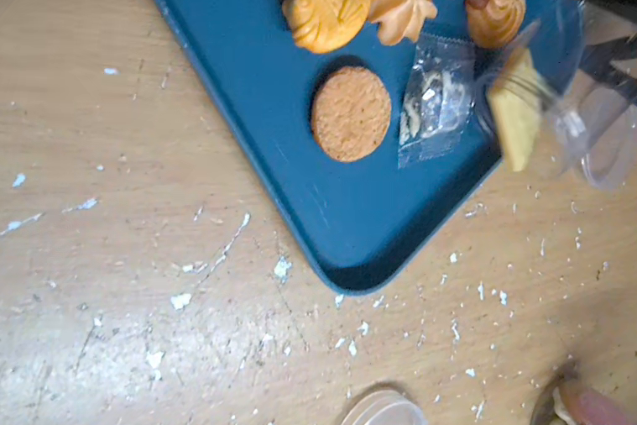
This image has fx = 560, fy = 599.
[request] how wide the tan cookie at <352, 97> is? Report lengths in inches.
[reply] 1.6 in
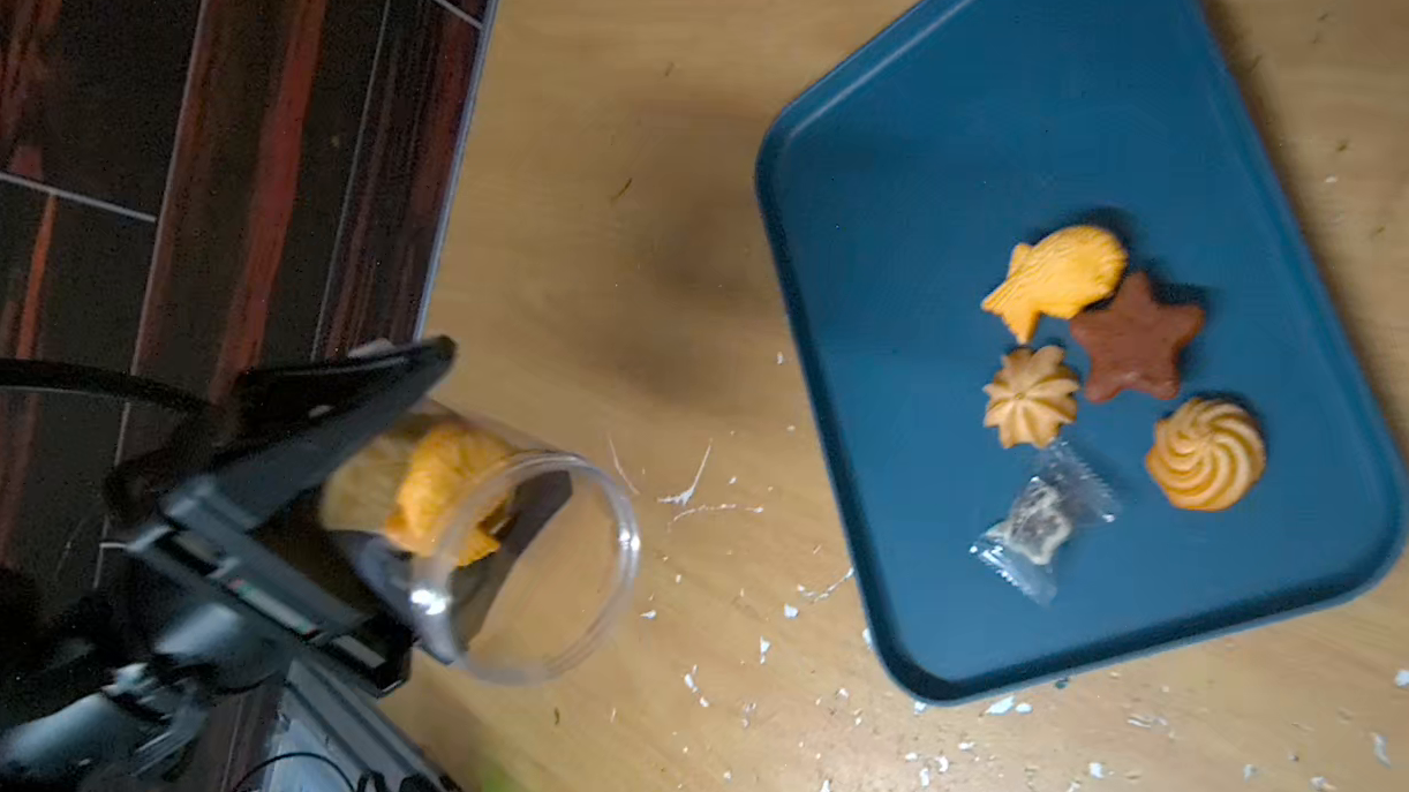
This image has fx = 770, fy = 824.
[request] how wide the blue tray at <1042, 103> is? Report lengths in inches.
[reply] 8.7 in
